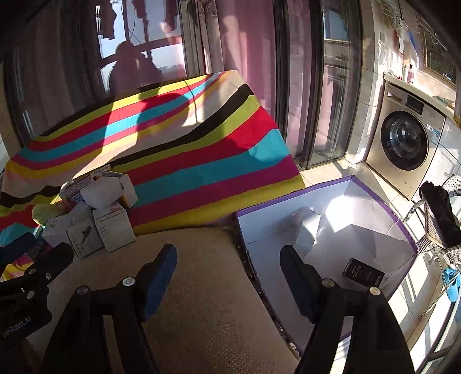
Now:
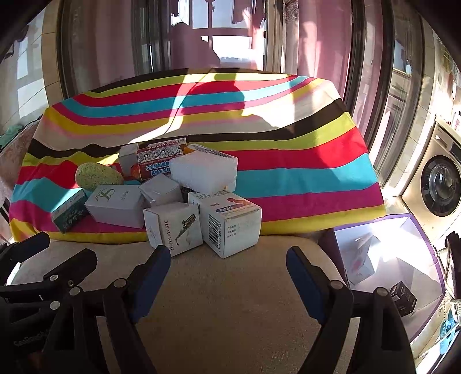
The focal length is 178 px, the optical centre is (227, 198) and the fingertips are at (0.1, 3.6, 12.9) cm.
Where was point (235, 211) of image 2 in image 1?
[105, 217]
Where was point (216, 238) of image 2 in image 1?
[103, 240]
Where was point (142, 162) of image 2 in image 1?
[67, 196]
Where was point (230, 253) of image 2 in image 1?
[113, 248]
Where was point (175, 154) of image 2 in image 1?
[86, 184]
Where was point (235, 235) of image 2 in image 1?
[108, 233]
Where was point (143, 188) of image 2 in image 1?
[69, 215]
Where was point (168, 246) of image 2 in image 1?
[76, 251]
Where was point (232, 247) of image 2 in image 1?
[112, 243]
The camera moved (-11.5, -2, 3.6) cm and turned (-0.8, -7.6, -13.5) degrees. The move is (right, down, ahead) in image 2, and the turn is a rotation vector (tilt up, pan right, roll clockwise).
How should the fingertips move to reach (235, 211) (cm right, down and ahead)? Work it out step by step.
Same point in image 1: (105, 217)
Lens distortion: too large to triangulate
Depth ≈ 14.5 cm
Right of the camera = (x - centre x) * depth / focal length = (235 - 227) * 14.5 / 178 = 0.7 cm
Down from the camera = (y - centre y) * depth / focal length = (211 - 198) * 14.5 / 178 = 1.1 cm
From the fingertips = (right, down, depth) - fingertips = (0.7, 1.1, 14.5) - (0.1, 3.6, 12.9) = (0.6, -2.5, 1.6) cm
Would closing now pinch that exact spot? no
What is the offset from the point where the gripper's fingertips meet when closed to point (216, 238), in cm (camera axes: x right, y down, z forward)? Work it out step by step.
Same point in image 1: (103, 240)
Lens distortion: too large to triangulate
Depth ≈ 14.6 cm
Right of the camera = (x - centre x) * depth / focal length = (216 - 227) * 14.6 / 178 = -0.9 cm
Down from the camera = (y - centre y) * depth / focal length = (238 - 198) * 14.6 / 178 = 3.3 cm
From the fingertips = (right, down, depth) - fingertips = (-0.9, 3.3, 14.6) - (0.1, 3.6, 12.9) = (-1.0, -0.3, 1.7) cm
Would closing now pinch that exact spot? no
